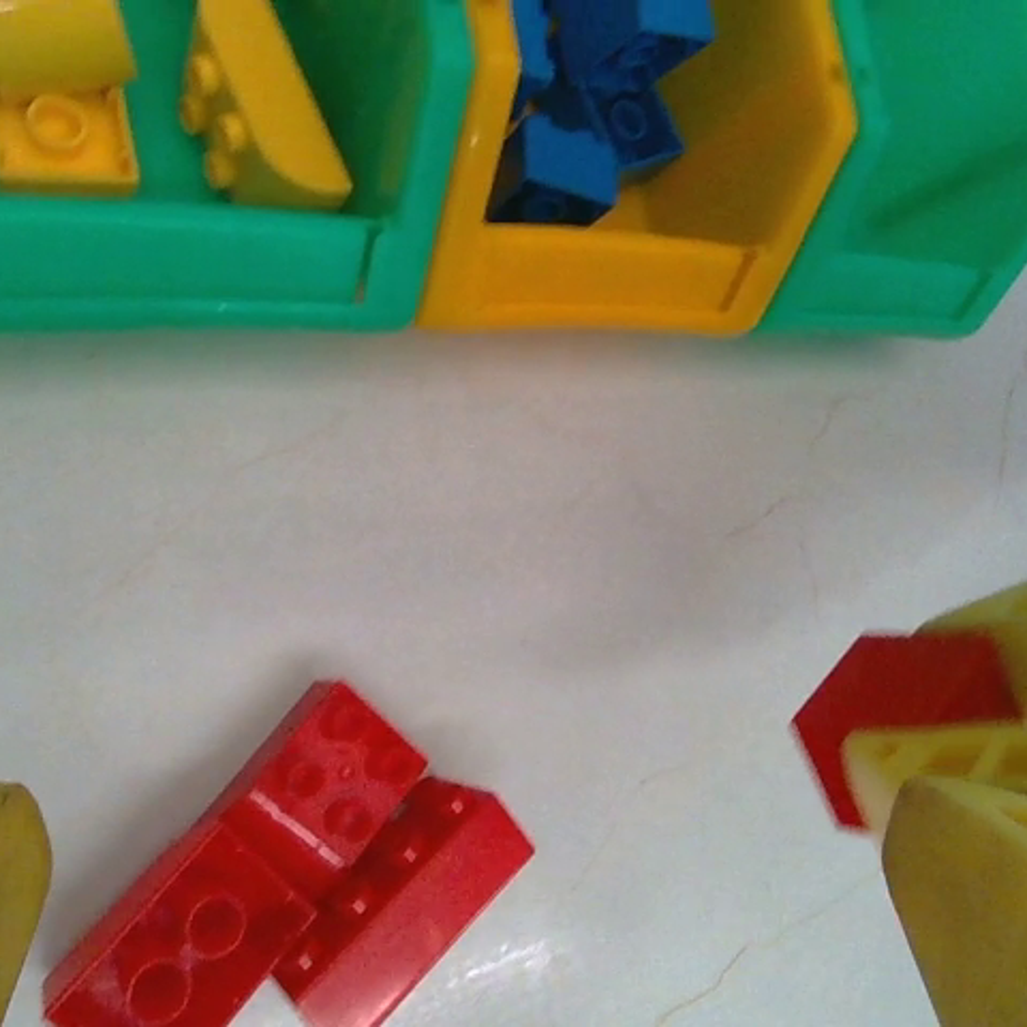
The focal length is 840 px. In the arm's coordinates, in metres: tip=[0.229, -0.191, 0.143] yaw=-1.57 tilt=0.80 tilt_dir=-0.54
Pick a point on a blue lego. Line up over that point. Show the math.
Blue lego: pixel (617, 43)
Where the gripper would land: (216, 758)
Error right in the picture ≈ 0.091 m
Error up in the picture ≈ 0.196 m
Picture right, in the arm's axes = (cos(yaw), sin(yaw)) = (cos(-1.57), sin(-1.57)) = (0.001, -1.000)
Picture up, in the arm's axes = (-sin(yaw), cos(yaw)) = (1.000, 0.001)
Move = error right × picture right + error up × picture up = 0.091 × (0.001, -1.000) + 0.196 × (1.000, 0.001) = (0.196, -0.091) m
Goal = tip + move = (0.229, -0.191) + (0.196, -0.091) = (0.425, -0.282) m
Distance to move = √(0.196² + (-0.091)²) = 0.216 m
Lined up already (within 0.02 m)? 0.216 ≥ 0.02, so no
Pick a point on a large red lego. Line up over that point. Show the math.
Large red lego: pixel (893, 679)
Where the gripper would land: (216, 758)
Error right in the picture ≈ 0.132 m
Error up in the picture ≈ 0.017 m
Picture right, in the arm's axes = (cos(yaw), sin(yaw)) = (cos(-1.57), sin(-1.57)) = (0.001, -1.000)
Picture up, in the arm's axes = (-sin(yaw), cos(yaw)) = (1.000, 0.001)
Move = error right × picture right + error up × picture up = 0.132 × (0.001, -1.000) + 0.017 × (1.000, 0.001) = (0.017, -0.132) m
Goal = tip + move = (0.229, -0.191) + (0.017, -0.132) = (0.246, -0.323) m
Distance to move = √(0.017² + (-0.132)²) = 0.133 m
Lined up already (within 0.02 m)? 0.133 ≥ 0.02, so no
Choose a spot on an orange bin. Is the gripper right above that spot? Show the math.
Orange bin: pixel (694, 251)
Where the gripper would land: (216, 758)
Error right in the picture ≈ 0.117 m
Error up in the picture ≈ 0.138 m
Picture right, in the arm's axes = (cos(yaw), sin(yaw)) = (cos(-1.57), sin(-1.57)) = (0.001, -1.000)
Picture up, in the arm's axes = (-sin(yaw), cos(yaw)) = (1.000, 0.001)
Move = error right × picture right + error up × picture up = 0.117 × (0.001, -1.000) + 0.138 × (1.000, 0.001) = (0.138, -0.117) m
Goal = tip + move = (0.229, -0.191) + (0.138, -0.117) = (0.367, -0.308) m
Distance to move = √(0.138² + (-0.117)²) = 0.181 m
Lined up (within 0.02 m)? 0.181 ≥ 0.02, so no
